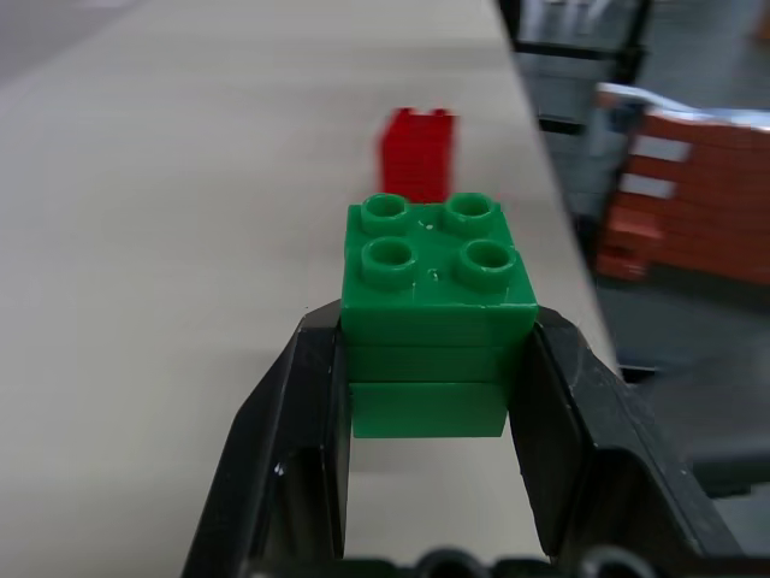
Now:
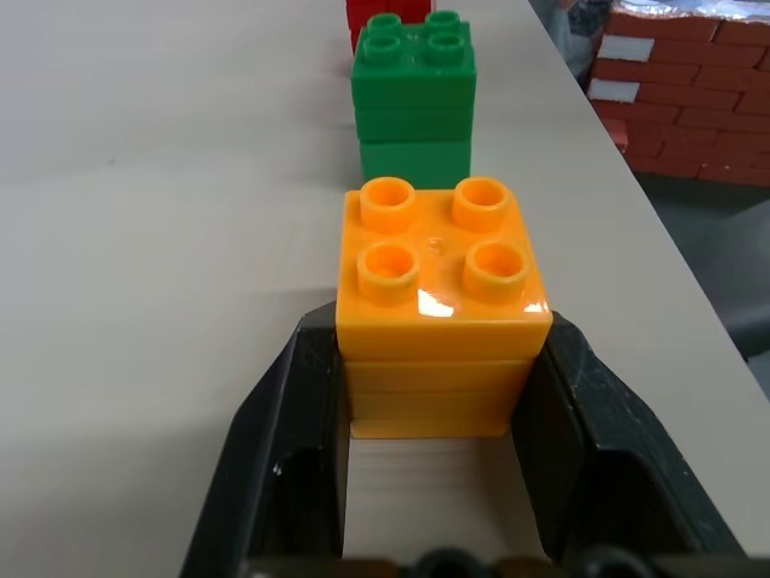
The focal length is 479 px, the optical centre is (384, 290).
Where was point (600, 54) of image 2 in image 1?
[632, 152]
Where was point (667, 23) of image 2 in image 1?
[701, 129]
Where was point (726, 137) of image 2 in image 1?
[759, 240]
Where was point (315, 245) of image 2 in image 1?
hidden
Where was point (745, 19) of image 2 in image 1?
out of view
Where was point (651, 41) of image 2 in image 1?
[686, 144]
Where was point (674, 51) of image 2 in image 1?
[707, 154]
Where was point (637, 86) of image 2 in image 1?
[669, 183]
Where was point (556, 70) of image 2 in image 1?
[552, 230]
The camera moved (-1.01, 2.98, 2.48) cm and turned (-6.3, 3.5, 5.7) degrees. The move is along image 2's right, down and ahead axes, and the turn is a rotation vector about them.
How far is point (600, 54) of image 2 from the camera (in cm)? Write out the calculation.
In image 1: (632, 152)
Lens distortion: small
Corrected for the turn = (632, 152) rotated by (6.3, -3.5, -5.7) degrees = (588, 75)
Shift in y = 75 − 54 = 21 px
Pixels from centre = 75 − 290 = -215 px
Depth = (focal length × move down − pixels from centre × move ahead) ÷ shift = (479 × 2.98 − (-215) × 2.48) ÷ 21 = (1427.42 − (-533.2)) ÷ 21 = 1960.62 ÷ 21 = 93.4 cm
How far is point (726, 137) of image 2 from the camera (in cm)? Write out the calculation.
In image 1: (759, 240)
Lens distortion: too large to triangulate
Estimated depth ≈ 99.7 cm
